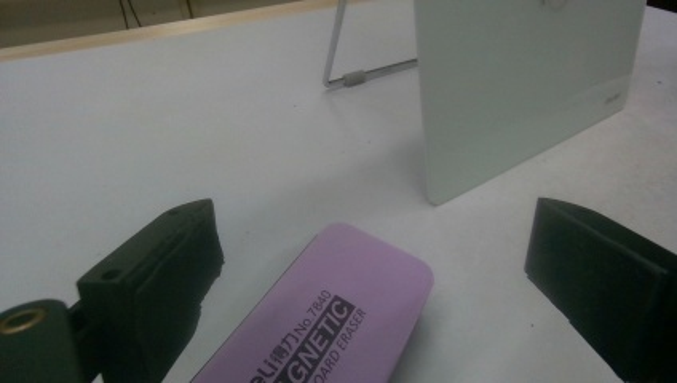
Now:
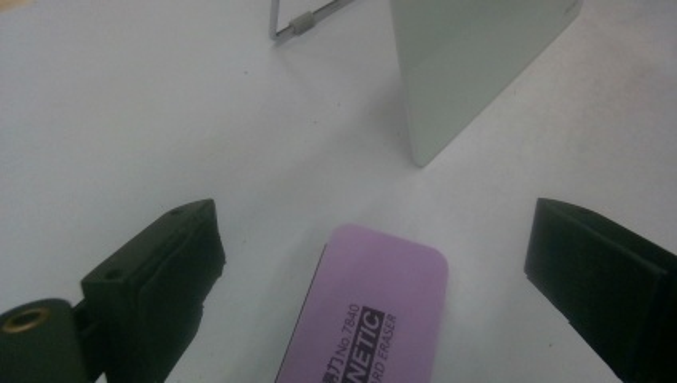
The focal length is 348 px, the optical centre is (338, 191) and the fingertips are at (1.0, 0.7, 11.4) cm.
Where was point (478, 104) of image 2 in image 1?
[503, 161]
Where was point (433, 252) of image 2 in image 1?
[419, 262]
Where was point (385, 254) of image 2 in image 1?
[371, 255]
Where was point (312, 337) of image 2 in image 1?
[276, 312]
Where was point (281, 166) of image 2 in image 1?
[301, 181]
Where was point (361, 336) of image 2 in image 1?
[325, 321]
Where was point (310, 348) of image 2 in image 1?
[271, 321]
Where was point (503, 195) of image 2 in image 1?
[517, 246]
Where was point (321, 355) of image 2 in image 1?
[280, 328]
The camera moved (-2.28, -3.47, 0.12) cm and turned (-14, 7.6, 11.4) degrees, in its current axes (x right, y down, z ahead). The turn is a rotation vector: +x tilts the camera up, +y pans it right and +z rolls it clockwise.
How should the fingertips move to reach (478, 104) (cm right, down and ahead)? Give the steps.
In image 1: (503, 161)
Lens distortion: small
With the camera's turn undone = (503, 161) rotated by (14, -7.6, -11.4) degrees = (440, 47)
Shift in y = 47 − 104 = -57 px
Pixels from centre = 47 − 191 = -144 px
Depth = (focal length × move down − pixels from centre × move ahead) ÷ shift = (348 × (-3.47) − (-144) × 0.12) ÷ (-57) = (-1207.56 − (-17.28)) ÷ (-57) = -1190.28 ÷ (-57) = 20.9 cm
Right of the camera = (x − centre x) × depth ÷ focal length = (478 − 338) × 20.9 ÷ 348 = 8.4 cm
Down from the camera = (y − centre y) × depth ÷ focal length = (104 − 191) × 20.9 ÷ 348 = -5.2 cm
From the fingertips = (right, down, depth) − fingertips = (8.4, -5.2, 20.9) − (1.0, 0.7, 11.4) = (7.4, -5.9, 9.5) cm
Between the fingers? no
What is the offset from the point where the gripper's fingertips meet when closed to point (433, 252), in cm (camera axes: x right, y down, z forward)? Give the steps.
In image 1: (419, 262)
Lens distortion: small
With the camera's turn undone = (419, 262) rotated by (14, -7.6, -11.4) degrees = (374, 164)
Shift in y = 164 − 252 = -88 px
Pixels from centre = 164 − 191 = -27 px
Depth = (focal length × move down − pixels from centre × move ahead) ÷ shift = (348 × (-3.47) − (-27) × 0.12) ÷ (-88) = (-1207.56 − (-3.24)) ÷ (-88) = -1204.32 ÷ (-88) = 13.7 cm
Right of the camera = (x − centre x) × depth ÷ focal length = (433 − 338) × 13.7 ÷ 348 = 3.7 cm
Down from the camera = (y − centre y) × depth ÷ focal length = (252 − 191) × 13.7 ÷ 348 = 2.4 cm
From the fingertips = (right, down, depth) − fingertips = (3.7, 2.4, 13.7) − (1.0, 0.7, 11.4) = (2.7, 1.7, 2.3) cm
Between the fingers? no
